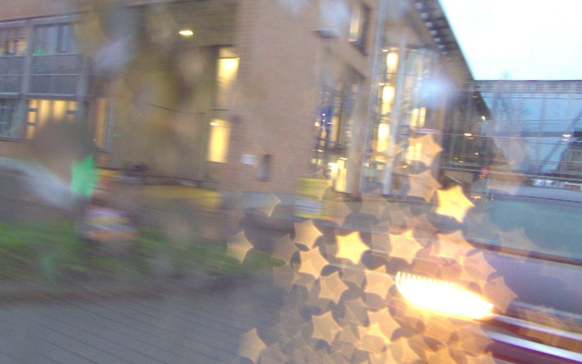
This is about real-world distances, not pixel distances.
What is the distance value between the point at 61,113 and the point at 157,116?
393cm

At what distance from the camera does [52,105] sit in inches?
731

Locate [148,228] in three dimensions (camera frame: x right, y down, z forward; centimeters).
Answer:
(-279, 89, 889)

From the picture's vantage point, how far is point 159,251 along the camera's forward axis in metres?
6.81

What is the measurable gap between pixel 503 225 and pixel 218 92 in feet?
55.2

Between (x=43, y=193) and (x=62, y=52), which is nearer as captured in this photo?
(x=43, y=193)

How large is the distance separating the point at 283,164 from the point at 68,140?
29.8 ft

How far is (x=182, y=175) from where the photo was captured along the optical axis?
70.2ft

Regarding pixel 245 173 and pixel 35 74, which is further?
pixel 35 74

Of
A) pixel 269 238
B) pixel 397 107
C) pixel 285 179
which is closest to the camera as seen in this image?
pixel 269 238

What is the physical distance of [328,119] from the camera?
35.2 feet

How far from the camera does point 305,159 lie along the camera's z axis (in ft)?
60.7

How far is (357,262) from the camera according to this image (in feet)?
25.8

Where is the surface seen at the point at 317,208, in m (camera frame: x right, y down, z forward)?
(0.58, 0.57, 10.45)

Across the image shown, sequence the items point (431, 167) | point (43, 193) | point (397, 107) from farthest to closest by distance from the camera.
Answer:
1. point (431, 167)
2. point (397, 107)
3. point (43, 193)

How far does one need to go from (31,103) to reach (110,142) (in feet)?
15.6

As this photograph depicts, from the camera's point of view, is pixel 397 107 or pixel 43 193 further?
pixel 397 107

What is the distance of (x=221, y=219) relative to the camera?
11.8 meters

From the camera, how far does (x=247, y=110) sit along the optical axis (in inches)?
564

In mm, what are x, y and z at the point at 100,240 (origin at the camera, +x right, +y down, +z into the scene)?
(-2315, 680, 5462)

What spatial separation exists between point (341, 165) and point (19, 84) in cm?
2209

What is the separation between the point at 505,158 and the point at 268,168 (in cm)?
3306

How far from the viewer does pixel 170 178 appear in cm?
2129
